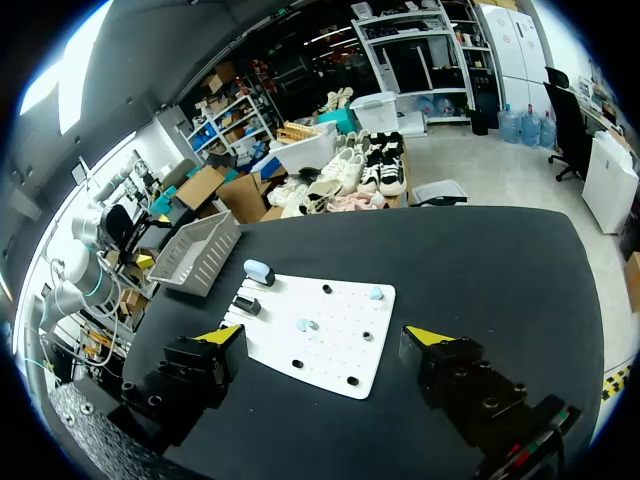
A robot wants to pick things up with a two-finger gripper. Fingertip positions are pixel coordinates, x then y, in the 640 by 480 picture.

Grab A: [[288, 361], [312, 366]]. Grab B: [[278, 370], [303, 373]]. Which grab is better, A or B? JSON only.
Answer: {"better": "A", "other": "slips"}

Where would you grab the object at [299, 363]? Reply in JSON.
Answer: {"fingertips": [[297, 375], [301, 353]]}

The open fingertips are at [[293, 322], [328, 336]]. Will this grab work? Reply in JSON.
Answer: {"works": true}

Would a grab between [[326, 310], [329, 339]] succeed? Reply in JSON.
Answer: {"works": false, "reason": "misses"}

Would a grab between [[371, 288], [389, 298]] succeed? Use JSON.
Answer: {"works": true}

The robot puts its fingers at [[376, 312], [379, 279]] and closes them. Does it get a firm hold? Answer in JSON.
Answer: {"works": true}

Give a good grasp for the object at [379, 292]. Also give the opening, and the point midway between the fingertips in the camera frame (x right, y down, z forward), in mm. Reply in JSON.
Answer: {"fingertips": [[377, 284], [377, 306]], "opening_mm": 35, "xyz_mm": [73, 61, 280]}

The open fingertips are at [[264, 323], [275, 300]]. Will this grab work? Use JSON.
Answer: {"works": false, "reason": "misses"}

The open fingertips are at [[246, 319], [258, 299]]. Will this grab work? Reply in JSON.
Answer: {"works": true}

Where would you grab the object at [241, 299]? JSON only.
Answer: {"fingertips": [[243, 322], [258, 295]]}

